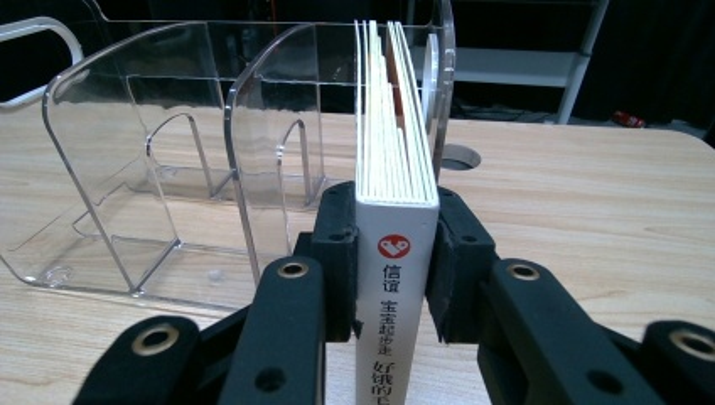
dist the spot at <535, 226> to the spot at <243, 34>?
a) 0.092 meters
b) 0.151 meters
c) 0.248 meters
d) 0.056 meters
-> c)
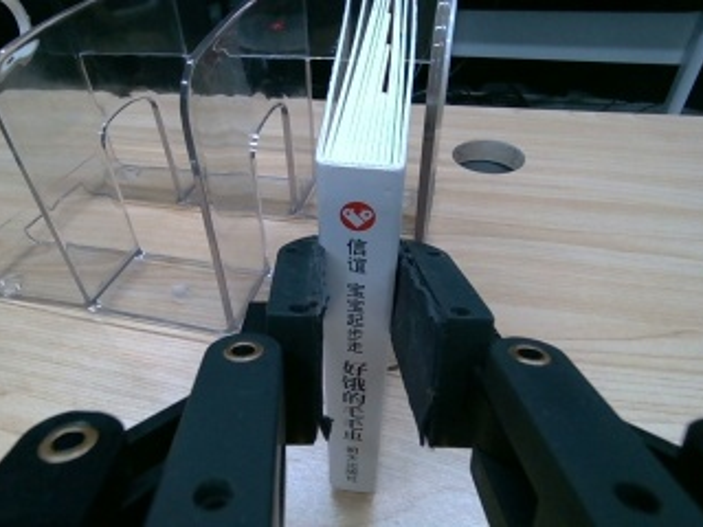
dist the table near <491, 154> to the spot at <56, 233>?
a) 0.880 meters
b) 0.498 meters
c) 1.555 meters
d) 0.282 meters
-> d)
